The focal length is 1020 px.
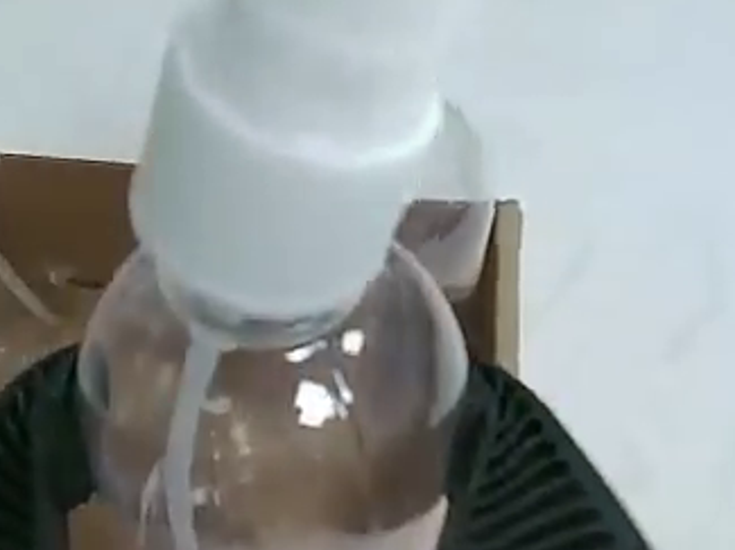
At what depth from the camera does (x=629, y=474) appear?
25.2 centimetres

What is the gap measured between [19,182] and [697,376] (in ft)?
0.578

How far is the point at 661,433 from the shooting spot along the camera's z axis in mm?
259

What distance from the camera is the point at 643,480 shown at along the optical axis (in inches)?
9.91

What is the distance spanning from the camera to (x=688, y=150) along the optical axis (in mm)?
314

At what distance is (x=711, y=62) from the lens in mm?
337

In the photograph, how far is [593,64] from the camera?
1.096 feet

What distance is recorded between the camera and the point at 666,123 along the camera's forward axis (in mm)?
320

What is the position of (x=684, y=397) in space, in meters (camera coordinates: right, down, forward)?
(0.079, 0.031, 0.265)

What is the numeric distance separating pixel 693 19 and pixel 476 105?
0.280 feet

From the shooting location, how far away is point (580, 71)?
0.332 m

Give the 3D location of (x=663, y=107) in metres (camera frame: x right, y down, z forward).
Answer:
(0.091, -0.052, 0.324)

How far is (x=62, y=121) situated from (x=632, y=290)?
0.176 m
